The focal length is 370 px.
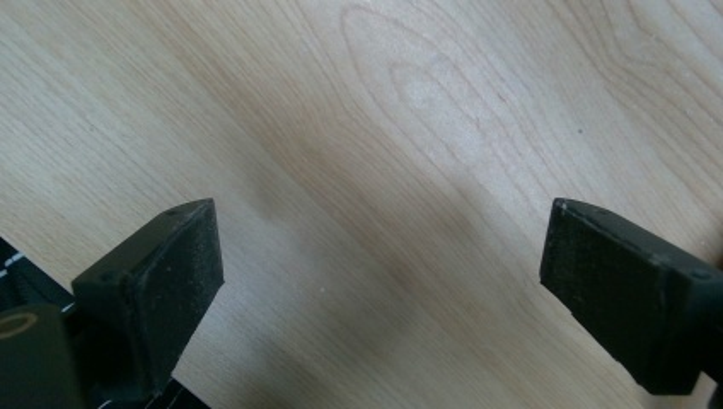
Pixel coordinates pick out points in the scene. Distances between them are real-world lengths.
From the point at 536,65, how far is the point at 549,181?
0.04 meters

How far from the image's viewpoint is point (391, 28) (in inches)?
4.35

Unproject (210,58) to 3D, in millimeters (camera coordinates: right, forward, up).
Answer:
(-45, 111, 44)

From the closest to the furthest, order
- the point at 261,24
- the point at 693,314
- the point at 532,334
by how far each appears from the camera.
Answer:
the point at 693,314
the point at 261,24
the point at 532,334

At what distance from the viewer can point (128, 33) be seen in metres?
0.11

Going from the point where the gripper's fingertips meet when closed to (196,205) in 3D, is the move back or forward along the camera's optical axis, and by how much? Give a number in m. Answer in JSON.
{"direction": "back", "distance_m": 0.028}

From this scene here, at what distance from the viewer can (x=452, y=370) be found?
0.433 feet

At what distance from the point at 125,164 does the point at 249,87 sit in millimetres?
47

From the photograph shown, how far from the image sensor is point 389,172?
0.389 feet

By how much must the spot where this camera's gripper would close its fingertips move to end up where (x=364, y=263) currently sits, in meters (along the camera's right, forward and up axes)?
(-0.008, 0.011, -0.013)

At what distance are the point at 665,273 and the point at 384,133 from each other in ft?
0.25

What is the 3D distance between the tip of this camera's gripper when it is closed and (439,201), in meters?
0.02

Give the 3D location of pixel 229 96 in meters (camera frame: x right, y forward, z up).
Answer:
(-0.040, 0.113, 0.033)

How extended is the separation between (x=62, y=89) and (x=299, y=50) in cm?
7.3

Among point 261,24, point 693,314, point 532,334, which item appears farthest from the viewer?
point 532,334

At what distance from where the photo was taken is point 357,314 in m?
0.13

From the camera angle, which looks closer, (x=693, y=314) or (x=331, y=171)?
(x=693, y=314)

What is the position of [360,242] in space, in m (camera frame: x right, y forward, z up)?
(0.000, 0.122, -0.013)

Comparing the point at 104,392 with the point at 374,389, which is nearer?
the point at 104,392

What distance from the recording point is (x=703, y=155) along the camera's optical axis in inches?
4.74

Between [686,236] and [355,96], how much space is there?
121 millimetres

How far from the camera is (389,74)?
4.44 inches

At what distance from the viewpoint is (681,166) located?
12.1cm

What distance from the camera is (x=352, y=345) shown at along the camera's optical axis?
0.13 meters

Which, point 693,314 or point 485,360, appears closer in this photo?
point 693,314

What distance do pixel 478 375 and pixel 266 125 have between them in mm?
113

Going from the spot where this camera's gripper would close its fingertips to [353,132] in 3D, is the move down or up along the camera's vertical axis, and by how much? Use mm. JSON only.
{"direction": "up", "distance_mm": 29}
